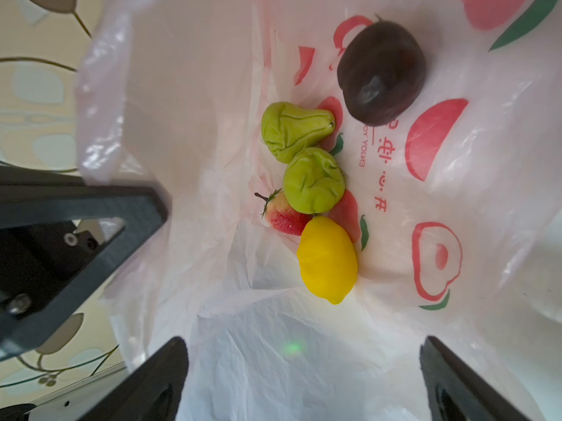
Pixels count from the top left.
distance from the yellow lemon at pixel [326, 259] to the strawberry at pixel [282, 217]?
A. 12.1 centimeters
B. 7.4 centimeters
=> B
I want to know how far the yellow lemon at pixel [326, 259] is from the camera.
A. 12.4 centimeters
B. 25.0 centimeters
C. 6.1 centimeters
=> B
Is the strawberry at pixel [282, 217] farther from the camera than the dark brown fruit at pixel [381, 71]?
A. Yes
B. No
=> A
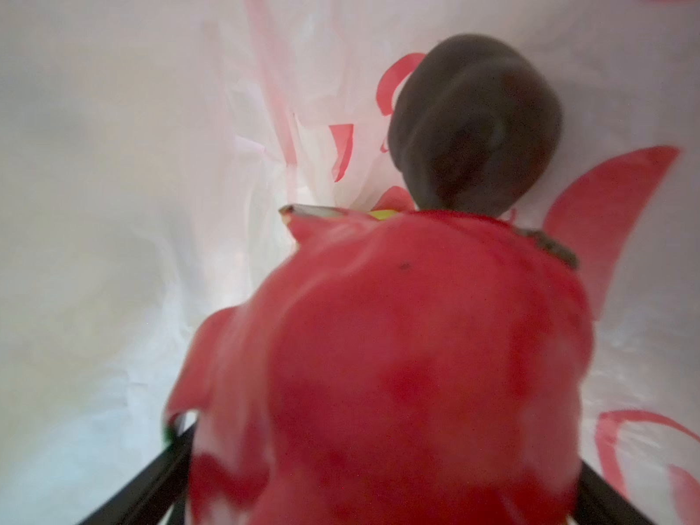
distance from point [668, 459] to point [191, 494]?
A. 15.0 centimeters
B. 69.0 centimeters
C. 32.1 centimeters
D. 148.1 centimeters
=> A
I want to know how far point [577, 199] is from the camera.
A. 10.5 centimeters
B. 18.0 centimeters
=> A
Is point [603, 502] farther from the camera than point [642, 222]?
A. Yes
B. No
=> B
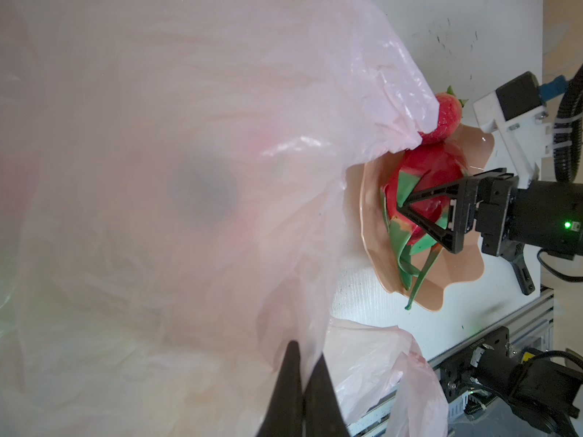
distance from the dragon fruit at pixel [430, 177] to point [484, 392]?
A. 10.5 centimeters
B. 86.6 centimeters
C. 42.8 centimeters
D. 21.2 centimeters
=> C
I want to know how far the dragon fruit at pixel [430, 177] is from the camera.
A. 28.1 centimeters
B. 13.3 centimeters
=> A
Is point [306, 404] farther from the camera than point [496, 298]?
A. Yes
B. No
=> B
